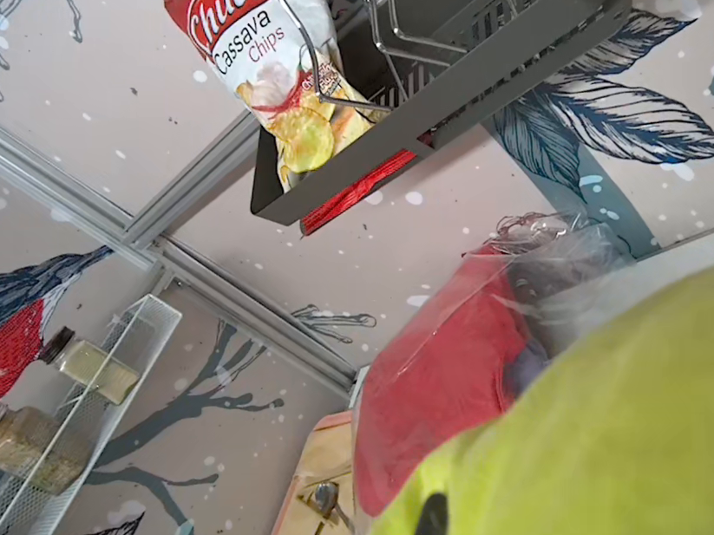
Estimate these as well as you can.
Operator: Looking at this photo, is point x=467, y=230 farther from the camera than point x=371, y=132?
Robot: yes
Operator: Tell me how far into the scene point x=294, y=29 sits, measured from the camera. (in inches)
Robot: The z-distance from the camera to point x=294, y=29 is 19.2 in.
Operator: please estimate depth for point x=290, y=287
(in inches)
Robot: Along the camera's viewing axis, point x=290, y=287 is 39.5 in out.
Operator: Taking 43 in as the threshold, is point x=143, y=19 beyond it from the camera?
Robot: no
Operator: distance point x=601, y=165 and point x=290, y=287
(in inches)
Robot: The distance separating point x=601, y=165 and point x=290, y=287 is roughly 21.6 in.
